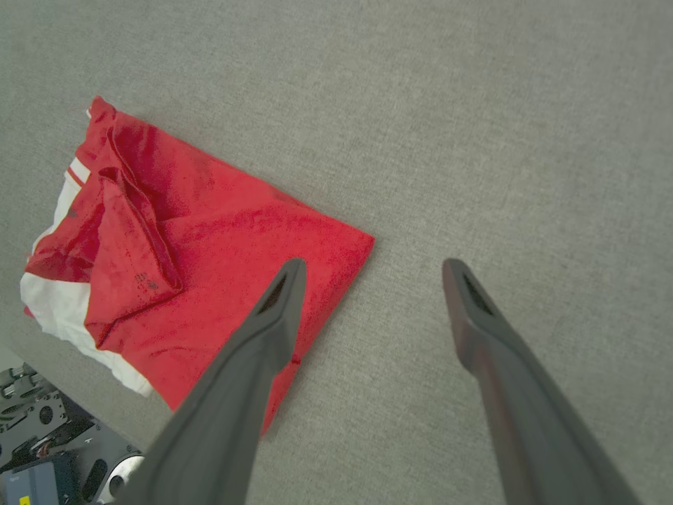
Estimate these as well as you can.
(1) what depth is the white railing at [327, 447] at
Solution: I don't see a white railing.
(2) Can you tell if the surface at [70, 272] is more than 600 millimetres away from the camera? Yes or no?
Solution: No.
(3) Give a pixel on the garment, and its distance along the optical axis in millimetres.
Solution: [200, 259], 228 millimetres
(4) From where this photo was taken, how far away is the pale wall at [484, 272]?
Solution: This photo doesn't show any pale wall.
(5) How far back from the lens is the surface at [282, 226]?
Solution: 222 millimetres.
